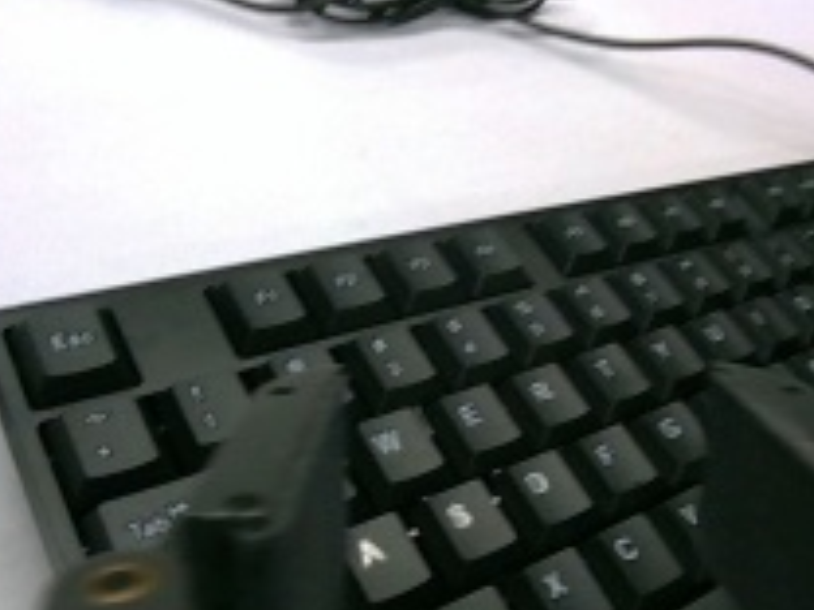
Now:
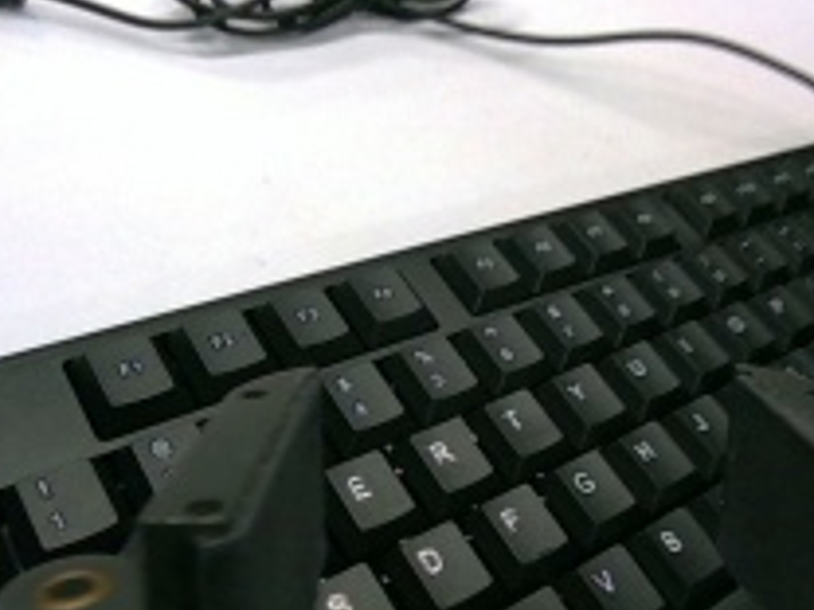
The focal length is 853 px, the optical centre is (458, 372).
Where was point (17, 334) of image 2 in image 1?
[148, 270]
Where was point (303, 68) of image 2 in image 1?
[393, 56]
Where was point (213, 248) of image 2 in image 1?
[319, 208]
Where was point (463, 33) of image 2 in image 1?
[539, 33]
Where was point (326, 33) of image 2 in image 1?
[414, 25]
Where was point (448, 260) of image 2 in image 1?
[540, 226]
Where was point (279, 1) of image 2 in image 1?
out of view
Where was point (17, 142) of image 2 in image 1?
[140, 104]
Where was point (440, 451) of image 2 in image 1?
[541, 390]
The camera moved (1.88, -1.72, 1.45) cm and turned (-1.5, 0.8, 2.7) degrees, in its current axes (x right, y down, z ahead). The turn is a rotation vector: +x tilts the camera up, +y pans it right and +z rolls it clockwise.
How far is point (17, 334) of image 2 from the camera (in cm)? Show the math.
In image 1: (148, 270)
Lens distortion: small
Corrected for the turn = (148, 270) rotated by (1.5, -0.8, -2.7) degrees = (128, 262)
Disparity in x = 128 - 17 = 111 px
Pixels from centre = 128 - 458 = -330 px
Depth = (focal length * move right - pixels from centre * move ahead) / disparity = (853 * 1.88 - (-330) * 1.45) / 111 = (1603.64 - (-478.5)) / 111 = 2082.14 / 111 = 18.8 cm
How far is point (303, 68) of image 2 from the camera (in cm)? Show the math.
In image 1: (393, 56)
Lens distortion: small
Corrected for the turn = (393, 56) rotated by (1.5, -0.8, -2.7) degrees = (365, 34)
Disparity in x = 365 - 303 = 62 px
Pixels from centre = 365 - 458 = -93 px
Depth = (focal length * move right - pixels from centre * move ahead) / disparity = (853 * 1.88 - (-93) * 1.45) / 62 = (1603.64 - (-134.85)) / 62 = 1738.49 / 62 = 28.0 cm
